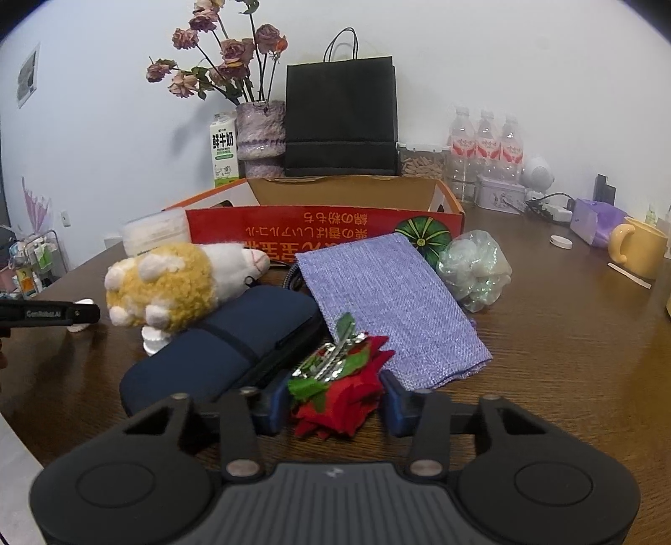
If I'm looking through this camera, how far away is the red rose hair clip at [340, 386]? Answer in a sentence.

That's 134 millimetres.

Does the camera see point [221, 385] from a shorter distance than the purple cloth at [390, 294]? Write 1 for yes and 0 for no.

1

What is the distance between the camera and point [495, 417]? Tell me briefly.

Estimated at 74 millimetres.

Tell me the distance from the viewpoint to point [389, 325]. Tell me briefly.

Estimated at 196 millimetres.

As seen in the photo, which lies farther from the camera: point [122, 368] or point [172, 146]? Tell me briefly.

point [172, 146]

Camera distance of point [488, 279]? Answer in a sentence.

I'd say 223 millimetres.

